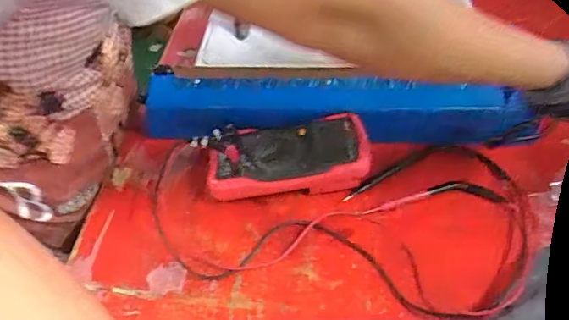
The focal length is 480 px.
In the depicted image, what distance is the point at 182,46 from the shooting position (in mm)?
841

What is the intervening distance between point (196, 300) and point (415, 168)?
0.315 metres

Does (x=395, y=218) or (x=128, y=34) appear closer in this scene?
(x=395, y=218)

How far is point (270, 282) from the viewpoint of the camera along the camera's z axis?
0.514 metres

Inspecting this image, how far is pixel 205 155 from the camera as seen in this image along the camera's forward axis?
23.29 inches

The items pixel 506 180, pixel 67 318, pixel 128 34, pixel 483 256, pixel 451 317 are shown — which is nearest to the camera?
pixel 67 318

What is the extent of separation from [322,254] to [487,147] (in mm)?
277

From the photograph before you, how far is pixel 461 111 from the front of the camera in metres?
0.612

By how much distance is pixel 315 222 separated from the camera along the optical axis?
0.562 m

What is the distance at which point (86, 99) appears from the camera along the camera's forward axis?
22.43 inches

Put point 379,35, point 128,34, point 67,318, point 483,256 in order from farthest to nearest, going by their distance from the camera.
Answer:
point 128,34 → point 483,256 → point 379,35 → point 67,318

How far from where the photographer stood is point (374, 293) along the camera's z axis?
50.6 centimetres

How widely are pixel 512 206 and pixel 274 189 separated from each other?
285 millimetres

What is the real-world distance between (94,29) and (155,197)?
0.217m

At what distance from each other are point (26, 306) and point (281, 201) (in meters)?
0.347

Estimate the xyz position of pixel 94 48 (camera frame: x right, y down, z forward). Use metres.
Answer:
(-0.217, -0.127, 0.544)

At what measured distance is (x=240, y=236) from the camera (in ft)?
1.819

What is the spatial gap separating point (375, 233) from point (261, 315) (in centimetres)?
16.2

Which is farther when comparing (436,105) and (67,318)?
(436,105)

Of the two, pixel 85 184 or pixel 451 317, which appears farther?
pixel 85 184

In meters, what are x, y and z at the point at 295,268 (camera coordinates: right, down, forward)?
(0.013, 0.120, 0.526)

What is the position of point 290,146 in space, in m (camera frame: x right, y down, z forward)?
(0.008, -0.018, 0.604)

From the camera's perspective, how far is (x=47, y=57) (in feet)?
1.608
